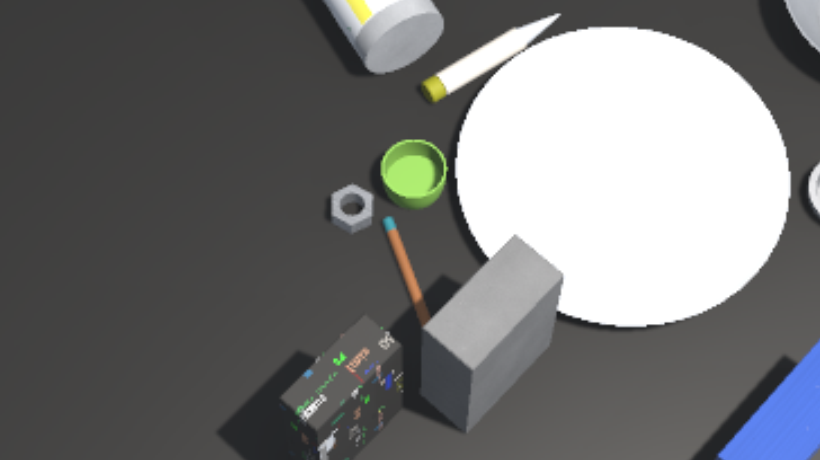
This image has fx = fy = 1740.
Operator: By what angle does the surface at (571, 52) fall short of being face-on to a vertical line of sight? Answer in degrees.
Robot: 32
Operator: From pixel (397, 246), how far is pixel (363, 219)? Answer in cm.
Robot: 2.8
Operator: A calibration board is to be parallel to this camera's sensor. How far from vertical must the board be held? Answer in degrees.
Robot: 65
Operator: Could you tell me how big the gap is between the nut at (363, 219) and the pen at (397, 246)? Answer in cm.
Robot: 0.7
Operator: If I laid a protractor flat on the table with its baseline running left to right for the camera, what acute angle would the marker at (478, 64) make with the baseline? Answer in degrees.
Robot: 34
